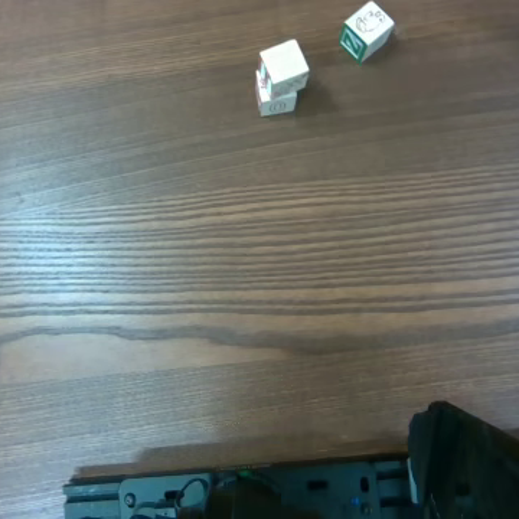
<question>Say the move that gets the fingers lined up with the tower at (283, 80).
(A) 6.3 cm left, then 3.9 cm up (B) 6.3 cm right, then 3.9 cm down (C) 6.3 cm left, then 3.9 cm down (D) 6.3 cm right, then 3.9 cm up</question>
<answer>D</answer>
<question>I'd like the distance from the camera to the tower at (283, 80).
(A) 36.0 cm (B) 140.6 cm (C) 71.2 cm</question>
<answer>A</answer>
